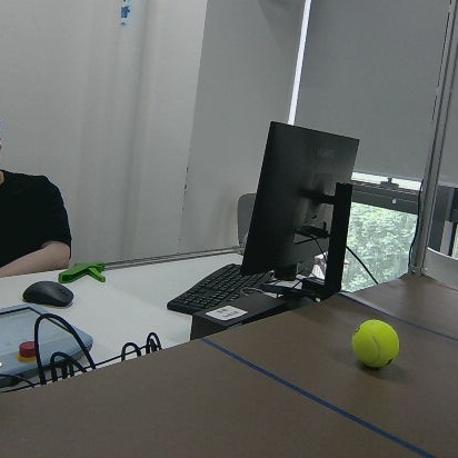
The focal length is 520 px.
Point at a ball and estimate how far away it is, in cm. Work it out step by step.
Pixel: (375, 340)
Opposite edges: (361, 362), (389, 325)
Size in the image = √((389 − 361)² + (362 − 325)²) = 46 px
Physical size ≈ 6.8 cm
Depth = focal length × physical size ÷ size in the image = 520 × 6.8 ÷ 46 = 76.9 cm
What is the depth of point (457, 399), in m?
0.693
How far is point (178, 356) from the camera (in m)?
0.713
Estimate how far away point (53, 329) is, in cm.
92.0
